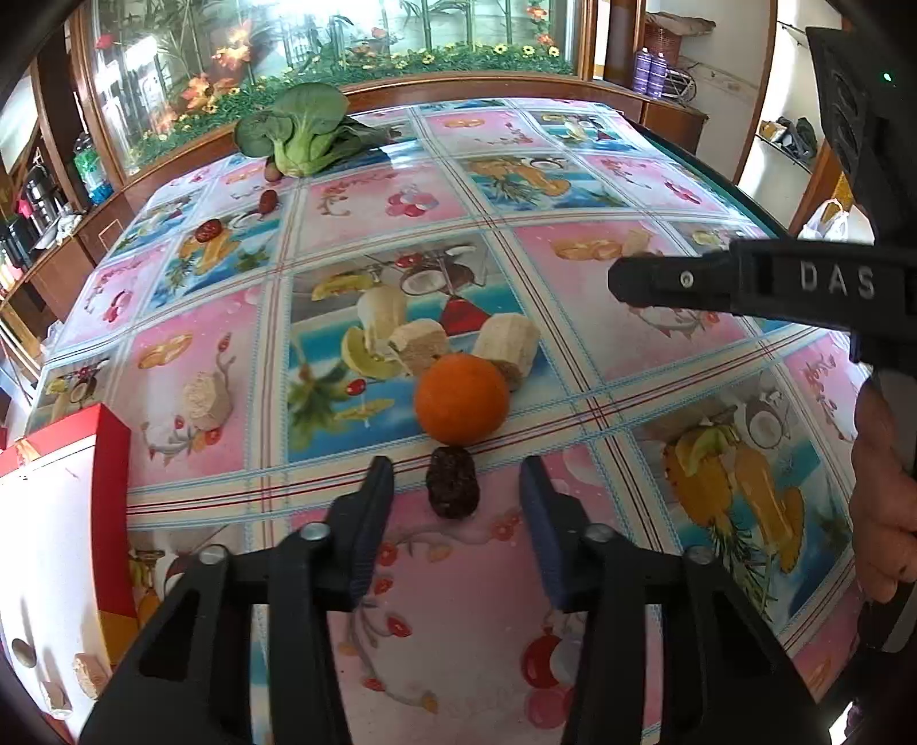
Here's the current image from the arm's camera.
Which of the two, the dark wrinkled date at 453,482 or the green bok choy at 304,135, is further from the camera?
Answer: The green bok choy, it's more distant.
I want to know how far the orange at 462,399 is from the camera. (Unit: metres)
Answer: Its depth is about 0.119 m.
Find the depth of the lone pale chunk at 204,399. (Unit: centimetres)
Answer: It's roughly 13.4 cm from the lens.
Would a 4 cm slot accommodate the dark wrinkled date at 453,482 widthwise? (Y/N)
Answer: Y.
